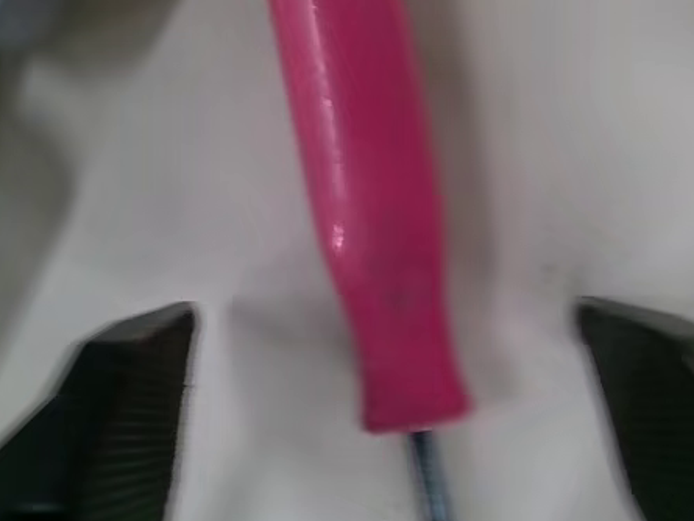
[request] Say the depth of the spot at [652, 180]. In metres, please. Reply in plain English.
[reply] About 0.099 metres.
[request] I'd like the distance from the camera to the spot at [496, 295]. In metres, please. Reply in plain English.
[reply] I'd estimate 0.102 metres.
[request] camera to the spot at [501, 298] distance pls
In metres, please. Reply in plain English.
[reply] Close to 0.102 metres.
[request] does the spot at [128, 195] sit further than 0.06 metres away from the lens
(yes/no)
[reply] Yes.
